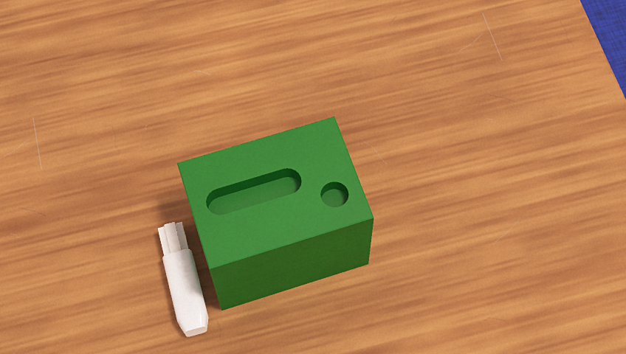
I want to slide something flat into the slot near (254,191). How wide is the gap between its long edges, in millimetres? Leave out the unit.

12

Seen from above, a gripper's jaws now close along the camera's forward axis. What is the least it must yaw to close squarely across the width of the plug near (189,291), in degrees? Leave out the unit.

74

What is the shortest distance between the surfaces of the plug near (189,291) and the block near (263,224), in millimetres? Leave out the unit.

5

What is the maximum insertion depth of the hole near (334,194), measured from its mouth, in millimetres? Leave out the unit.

8

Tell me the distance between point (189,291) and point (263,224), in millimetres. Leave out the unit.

58

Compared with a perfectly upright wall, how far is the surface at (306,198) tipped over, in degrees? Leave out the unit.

90

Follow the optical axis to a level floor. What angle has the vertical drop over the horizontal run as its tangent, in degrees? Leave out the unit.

65

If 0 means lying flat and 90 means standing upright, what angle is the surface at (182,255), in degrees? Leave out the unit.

1

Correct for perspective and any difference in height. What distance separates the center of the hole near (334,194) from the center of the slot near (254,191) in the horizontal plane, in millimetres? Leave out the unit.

34

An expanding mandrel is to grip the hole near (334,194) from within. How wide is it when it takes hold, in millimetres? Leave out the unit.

12

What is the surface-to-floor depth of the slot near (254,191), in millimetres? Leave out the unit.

9

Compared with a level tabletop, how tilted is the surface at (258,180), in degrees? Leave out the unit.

89

